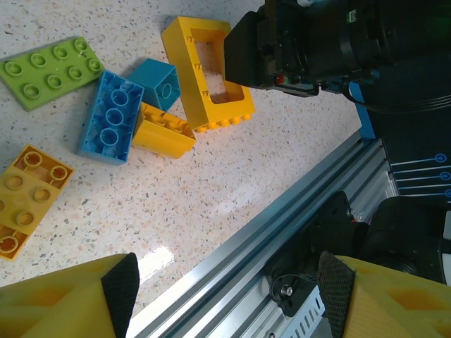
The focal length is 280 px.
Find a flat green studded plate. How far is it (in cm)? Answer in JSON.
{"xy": [49, 69], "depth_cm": 18.9}
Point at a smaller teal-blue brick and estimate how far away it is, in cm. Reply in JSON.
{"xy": [156, 82], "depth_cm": 21.8}
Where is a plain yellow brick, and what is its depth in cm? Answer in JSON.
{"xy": [163, 132], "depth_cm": 21.0}
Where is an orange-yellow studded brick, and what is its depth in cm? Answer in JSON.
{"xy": [25, 191], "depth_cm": 16.3}
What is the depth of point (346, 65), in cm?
18.7
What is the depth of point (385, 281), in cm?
6.9
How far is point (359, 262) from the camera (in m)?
0.081
